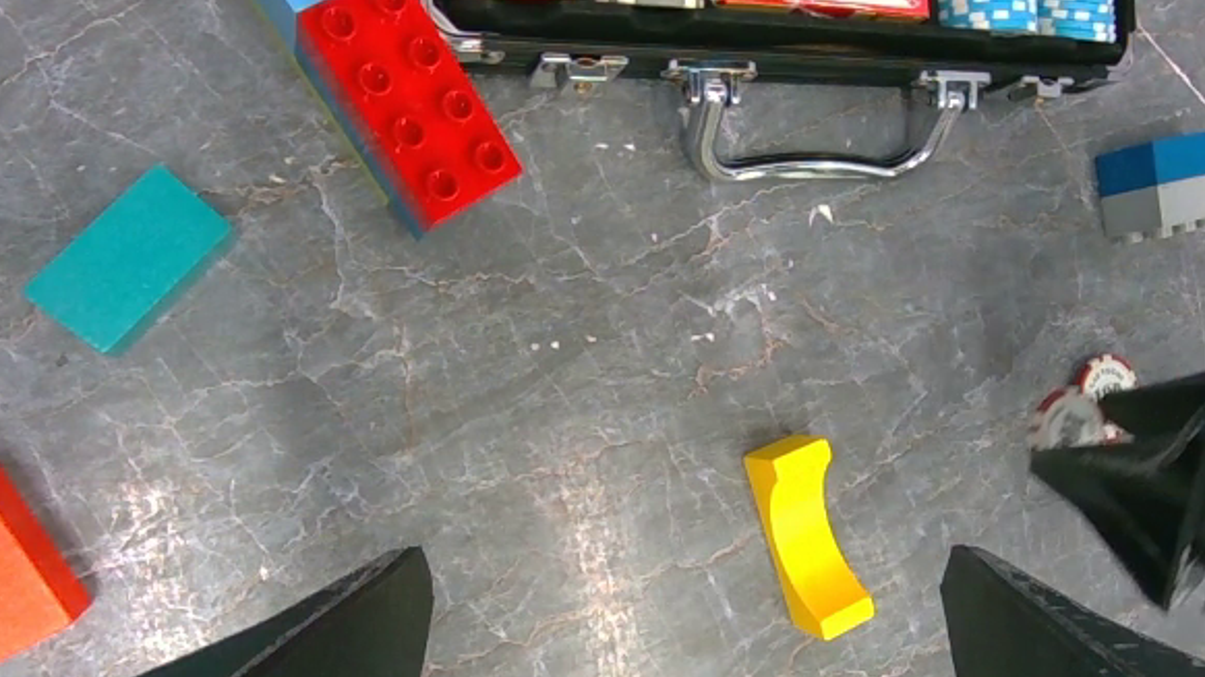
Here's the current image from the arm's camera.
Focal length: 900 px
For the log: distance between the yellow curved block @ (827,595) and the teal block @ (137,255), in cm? 25.7 cm
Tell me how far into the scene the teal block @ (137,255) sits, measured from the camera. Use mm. 246 mm
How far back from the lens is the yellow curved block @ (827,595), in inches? 13.9 in
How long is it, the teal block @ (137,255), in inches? 1.9 in
